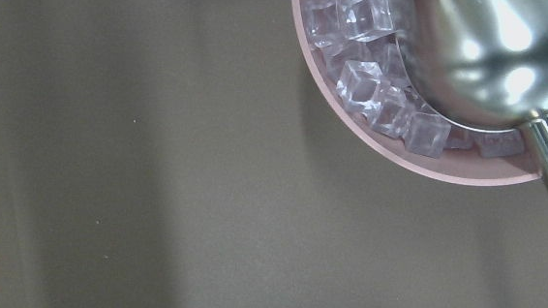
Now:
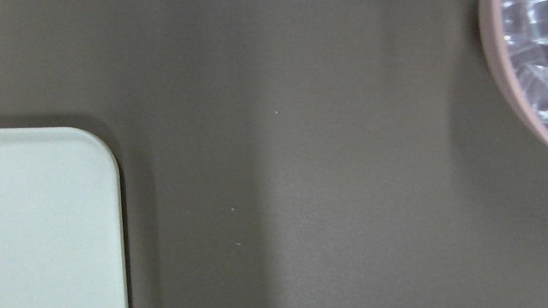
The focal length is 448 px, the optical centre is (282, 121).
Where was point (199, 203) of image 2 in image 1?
[60, 218]
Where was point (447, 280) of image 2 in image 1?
[313, 270]
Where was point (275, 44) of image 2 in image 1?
[127, 51]
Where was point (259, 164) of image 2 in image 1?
[120, 172]
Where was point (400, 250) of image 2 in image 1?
[266, 245]
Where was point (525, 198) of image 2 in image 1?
[376, 185]
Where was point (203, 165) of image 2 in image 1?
[61, 178]
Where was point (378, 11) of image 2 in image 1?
[226, 15]
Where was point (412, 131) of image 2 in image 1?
[268, 129]
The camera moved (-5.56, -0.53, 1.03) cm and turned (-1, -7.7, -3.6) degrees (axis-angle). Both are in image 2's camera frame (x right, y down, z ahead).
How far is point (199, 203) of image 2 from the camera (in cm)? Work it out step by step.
In image 1: (60, 218)
Lens distortion: small
Corrected for the turn = (60, 218) rotated by (1, 7.7, 3.6) degrees = (126, 193)
Shift in x = 126 - 199 = -73 px
Pixels from centre = 126 - 282 = -156 px
Depth = (focal length * move right - pixels from centre * move ahead) / shift = (448 * (-5.56) - (-156) * 1.03) / (-73) = (-2490.88 - (-160.68)) / (-73) = -2330.2 / (-73) = 31.9 cm
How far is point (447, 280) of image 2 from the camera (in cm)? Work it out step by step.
In image 1: (313, 270)
Lens distortion: small
Corrected for the turn = (313, 270) rotated by (1, 7.7, 3.6) degrees = (365, 267)
Shift in x = 365 - 447 = -82 px
Pixels from centre = 365 - 282 = 83 px
Depth = (focal length * move right - pixels from centre * move ahead) / shift = (448 * (-5.56) - 83 * 1.03) / (-82) = (-2490.88 - 85.49) / (-82) = -2576.37 / (-82) = 31.4 cm
